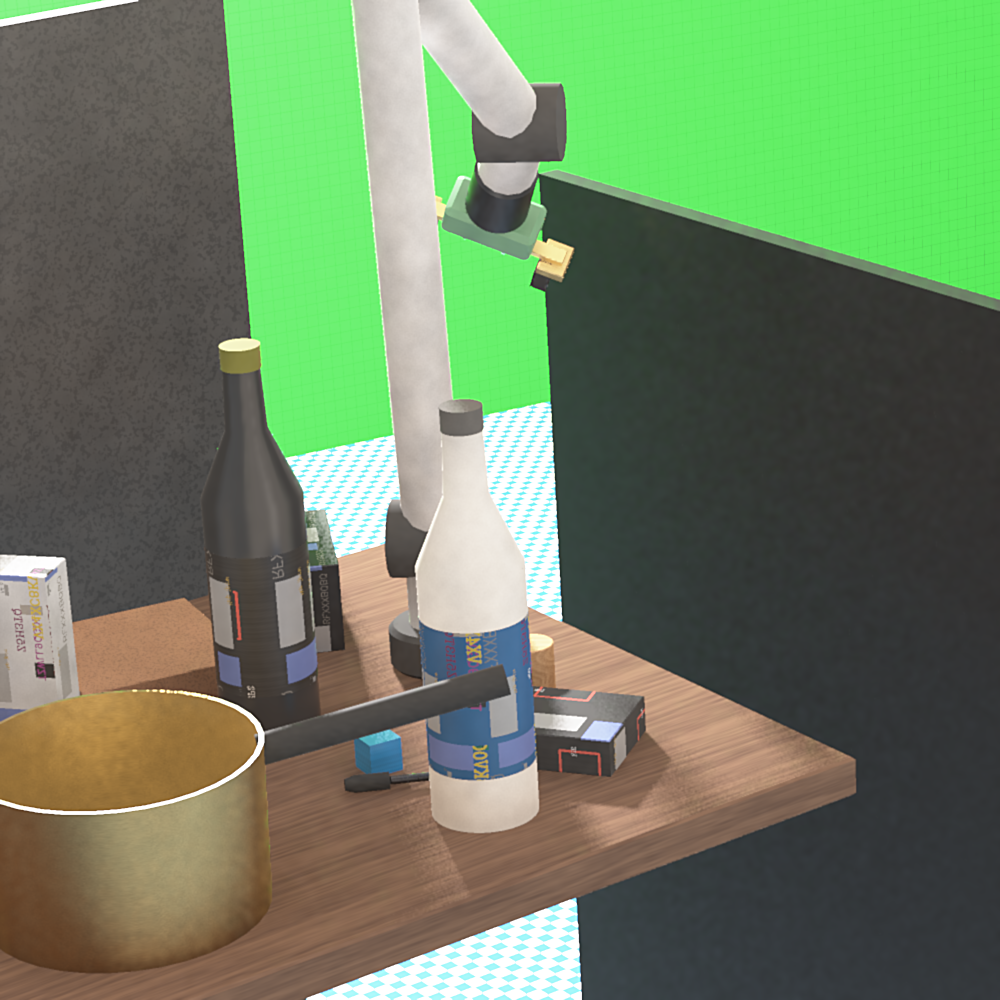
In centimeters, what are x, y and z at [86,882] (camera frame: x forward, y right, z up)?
(219.0, -26.5, -24.5)

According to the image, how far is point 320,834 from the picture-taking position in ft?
7.849

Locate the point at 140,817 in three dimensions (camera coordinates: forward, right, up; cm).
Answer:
(217.6, -22.9, -20.2)

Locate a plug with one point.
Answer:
(380, 781)

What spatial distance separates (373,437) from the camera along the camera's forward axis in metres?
5.804

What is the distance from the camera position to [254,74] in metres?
5.514

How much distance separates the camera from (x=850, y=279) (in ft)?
8.621

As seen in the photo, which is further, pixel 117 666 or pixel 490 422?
pixel 490 422

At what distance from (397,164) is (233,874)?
553 mm

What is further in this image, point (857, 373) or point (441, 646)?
point (857, 373)

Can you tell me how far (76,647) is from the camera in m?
2.657

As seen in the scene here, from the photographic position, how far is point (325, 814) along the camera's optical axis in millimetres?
2423

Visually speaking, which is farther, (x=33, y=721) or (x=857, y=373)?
(x=857, y=373)

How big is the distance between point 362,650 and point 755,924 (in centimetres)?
47.6

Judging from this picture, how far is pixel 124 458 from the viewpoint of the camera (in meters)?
3.028

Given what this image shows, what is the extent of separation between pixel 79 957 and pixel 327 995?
175.7 cm

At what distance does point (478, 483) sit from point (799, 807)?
0.349 meters

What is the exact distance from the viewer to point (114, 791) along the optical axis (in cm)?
237.8
